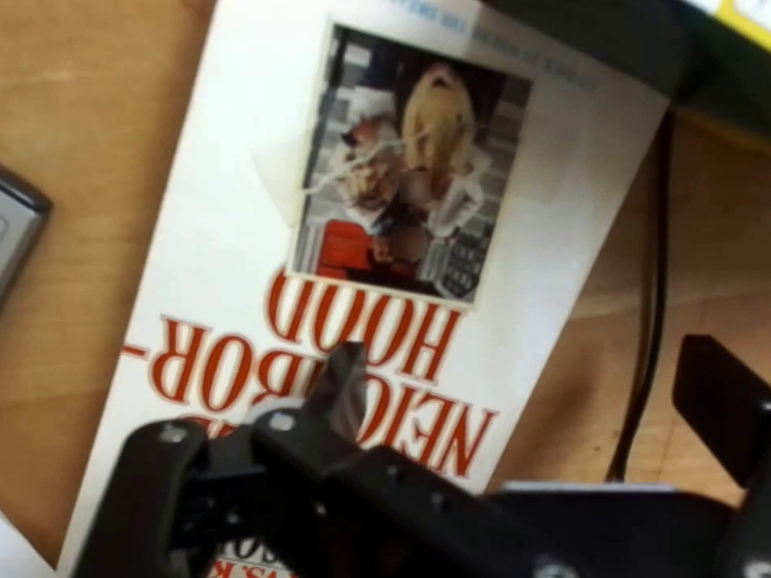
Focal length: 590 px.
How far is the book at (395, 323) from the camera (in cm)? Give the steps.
Physical size ≈ 11.4 cm
Opposite edges: (149, 253), (543, 365)
Size in pixels = √((543 - 149)² + (365 - 253)²) = 410 px
Depth = focal length × physical size / size in pixels = 590 × 11.4 / 410 = 16.4 cm
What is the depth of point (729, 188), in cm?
17.2
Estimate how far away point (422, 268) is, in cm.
16.3
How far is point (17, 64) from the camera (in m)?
0.138
